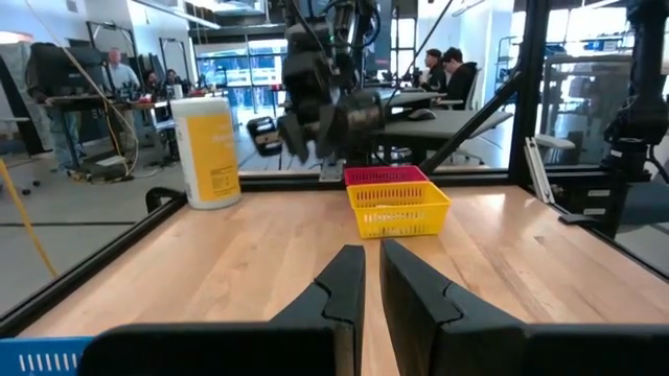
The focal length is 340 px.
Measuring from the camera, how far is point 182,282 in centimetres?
44.1

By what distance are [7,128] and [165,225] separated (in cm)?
411.1

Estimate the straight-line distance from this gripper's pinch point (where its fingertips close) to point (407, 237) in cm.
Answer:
43.6

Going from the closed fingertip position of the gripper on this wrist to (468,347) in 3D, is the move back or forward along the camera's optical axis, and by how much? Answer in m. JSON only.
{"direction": "back", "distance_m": 0.061}

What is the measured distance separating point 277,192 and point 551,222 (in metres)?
0.532

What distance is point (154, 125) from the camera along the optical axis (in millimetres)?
3605

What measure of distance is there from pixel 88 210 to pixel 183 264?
2823mm

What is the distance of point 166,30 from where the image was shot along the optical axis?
4.221 metres

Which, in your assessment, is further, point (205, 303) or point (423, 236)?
point (423, 236)

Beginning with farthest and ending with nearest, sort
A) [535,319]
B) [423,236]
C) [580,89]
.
[580,89] → [423,236] → [535,319]

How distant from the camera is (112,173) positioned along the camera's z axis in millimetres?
3459

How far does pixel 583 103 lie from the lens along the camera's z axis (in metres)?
2.283

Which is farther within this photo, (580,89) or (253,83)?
(253,83)

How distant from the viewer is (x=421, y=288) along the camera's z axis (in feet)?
0.234

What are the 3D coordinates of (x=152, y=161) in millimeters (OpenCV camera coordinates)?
(-2064, -344, 3749)

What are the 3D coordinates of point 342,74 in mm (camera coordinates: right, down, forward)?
(7, -177, 510)

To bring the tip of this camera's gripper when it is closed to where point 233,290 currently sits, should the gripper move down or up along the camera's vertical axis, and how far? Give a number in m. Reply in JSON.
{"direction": "down", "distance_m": 0.103}

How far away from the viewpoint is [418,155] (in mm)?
1063

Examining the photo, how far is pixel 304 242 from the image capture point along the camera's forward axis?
0.530 metres

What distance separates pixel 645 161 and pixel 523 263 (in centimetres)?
47.9

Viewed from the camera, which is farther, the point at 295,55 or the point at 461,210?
the point at 461,210

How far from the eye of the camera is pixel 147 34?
406.6cm

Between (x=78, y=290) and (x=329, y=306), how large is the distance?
50.6 centimetres

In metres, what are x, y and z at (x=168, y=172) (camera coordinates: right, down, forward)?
(-1.808, -0.208, 3.615)

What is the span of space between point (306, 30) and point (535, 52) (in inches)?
19.19

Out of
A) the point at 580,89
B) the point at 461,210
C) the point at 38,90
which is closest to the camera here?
the point at 461,210

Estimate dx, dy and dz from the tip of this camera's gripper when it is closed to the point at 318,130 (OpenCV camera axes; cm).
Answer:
(-3.5, -9.9, 32.4)
